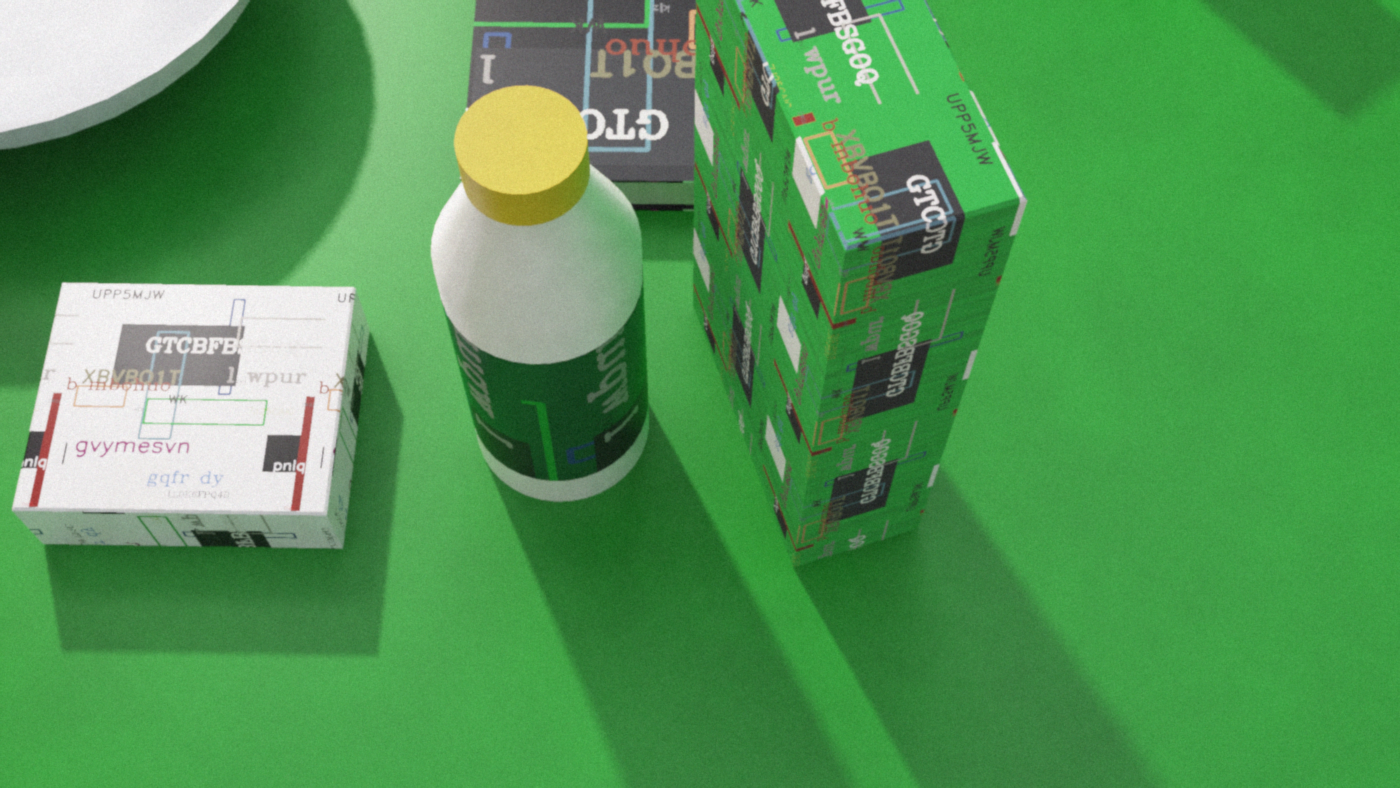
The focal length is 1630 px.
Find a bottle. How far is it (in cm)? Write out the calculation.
Position in the image: (544, 298)
Endpoints: (446, 317), (642, 268)
Size in the image = √((642 - 446)² + (317 - 268)²) = 202 px
Physical size ≈ 5.0 cm
Distance = focal length × physical size / size in the image = 1630 × 5.0 / 202 = 40.3 cm
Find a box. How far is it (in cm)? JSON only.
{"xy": [843, 251], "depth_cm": 32.5}
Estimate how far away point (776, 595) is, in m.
0.474
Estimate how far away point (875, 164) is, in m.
0.332
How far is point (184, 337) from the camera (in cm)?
48.1
